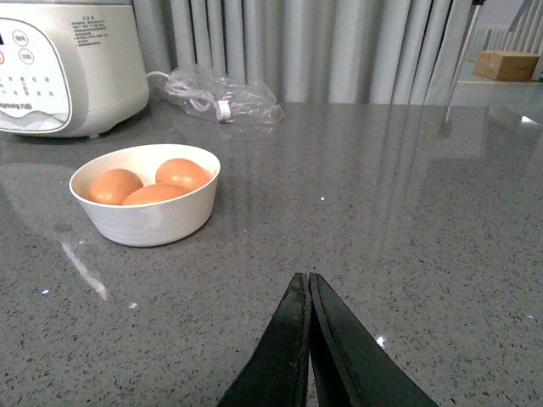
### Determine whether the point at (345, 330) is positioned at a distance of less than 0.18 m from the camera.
yep

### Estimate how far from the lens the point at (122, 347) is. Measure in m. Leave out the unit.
0.192

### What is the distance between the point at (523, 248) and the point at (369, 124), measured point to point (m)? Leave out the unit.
0.338

